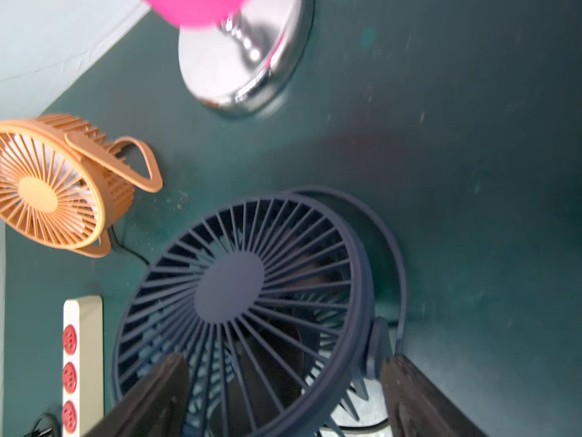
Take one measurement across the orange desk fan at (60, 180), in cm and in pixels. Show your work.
Actual span ≈ 13.9 cm
Edges: (38, 242), (83, 120)
Apparent span = √((83 − 38)² + (242 − 120)²) = 130 px
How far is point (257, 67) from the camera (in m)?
0.220
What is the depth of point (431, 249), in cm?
16.5
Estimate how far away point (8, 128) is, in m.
0.229
